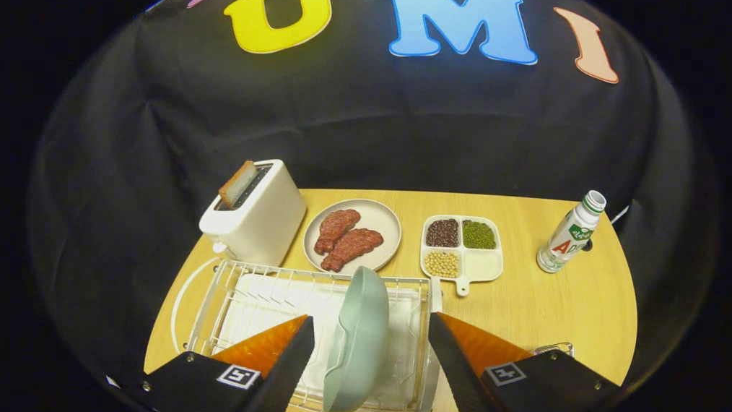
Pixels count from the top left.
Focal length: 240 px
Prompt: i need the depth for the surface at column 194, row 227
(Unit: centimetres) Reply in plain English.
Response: Estimated at 78.0 cm.

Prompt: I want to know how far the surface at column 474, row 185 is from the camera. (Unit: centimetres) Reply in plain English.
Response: Somewhere near 64.9 cm.

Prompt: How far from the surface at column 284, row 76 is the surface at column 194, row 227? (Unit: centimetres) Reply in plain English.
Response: About 73.5 cm, straight-line.

